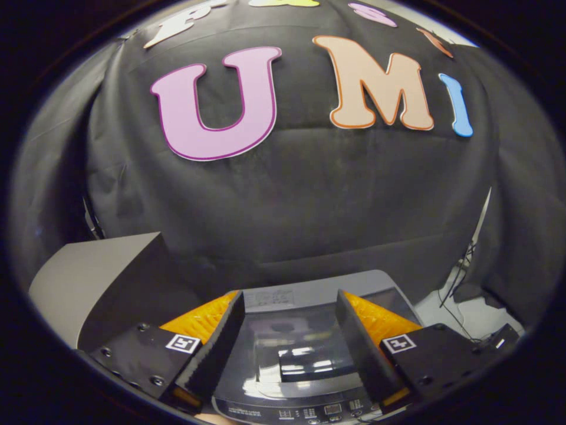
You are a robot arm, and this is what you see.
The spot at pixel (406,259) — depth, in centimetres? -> 54.2 cm
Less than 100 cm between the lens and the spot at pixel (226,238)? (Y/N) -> Y
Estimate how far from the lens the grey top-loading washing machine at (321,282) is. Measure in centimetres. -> 37.2 cm
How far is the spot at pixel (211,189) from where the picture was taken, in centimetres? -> 42.9 cm
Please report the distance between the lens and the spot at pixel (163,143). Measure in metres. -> 0.371 m
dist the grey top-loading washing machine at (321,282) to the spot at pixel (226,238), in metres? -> 0.274 m
